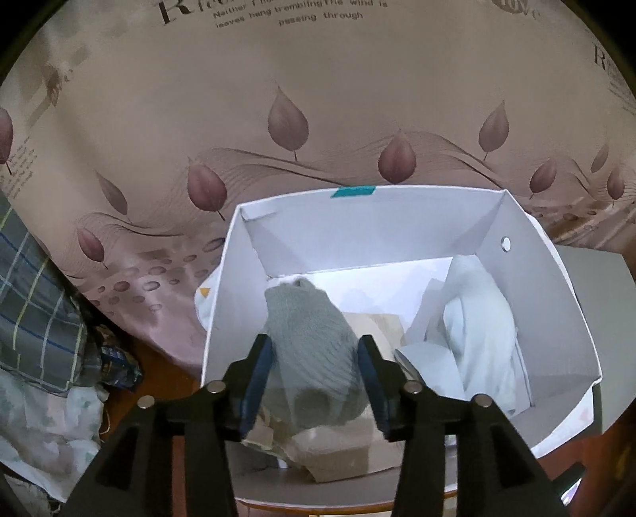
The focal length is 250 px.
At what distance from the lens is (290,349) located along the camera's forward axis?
4.78 inches

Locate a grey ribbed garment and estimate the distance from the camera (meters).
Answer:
(310, 330), 0.127 meters

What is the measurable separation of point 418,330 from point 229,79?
361 mm

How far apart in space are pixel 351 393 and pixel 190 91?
341 mm

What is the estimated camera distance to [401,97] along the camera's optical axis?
0.227 metres

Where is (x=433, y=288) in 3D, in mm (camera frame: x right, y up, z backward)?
(144, -19, -272)

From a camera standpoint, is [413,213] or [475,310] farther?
[413,213]

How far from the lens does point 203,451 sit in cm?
4.9

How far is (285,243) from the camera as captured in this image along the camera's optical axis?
0.834ft

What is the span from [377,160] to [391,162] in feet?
0.069

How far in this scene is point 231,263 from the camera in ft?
0.618

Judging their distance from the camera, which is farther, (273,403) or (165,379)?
(165,379)

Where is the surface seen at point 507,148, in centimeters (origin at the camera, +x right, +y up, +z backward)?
(29.7, 19.1, -25.3)

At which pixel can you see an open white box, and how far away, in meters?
(378,226), 0.245 meters

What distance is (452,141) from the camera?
0.269m

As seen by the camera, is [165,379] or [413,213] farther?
[165,379]

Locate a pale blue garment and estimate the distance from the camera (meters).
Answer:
[477, 318], 0.158 meters

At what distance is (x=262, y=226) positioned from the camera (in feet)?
0.765

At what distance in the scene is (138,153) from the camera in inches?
9.60

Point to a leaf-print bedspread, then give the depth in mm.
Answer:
[278, 99], 238 mm

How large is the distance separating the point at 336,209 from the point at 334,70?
6.64 inches
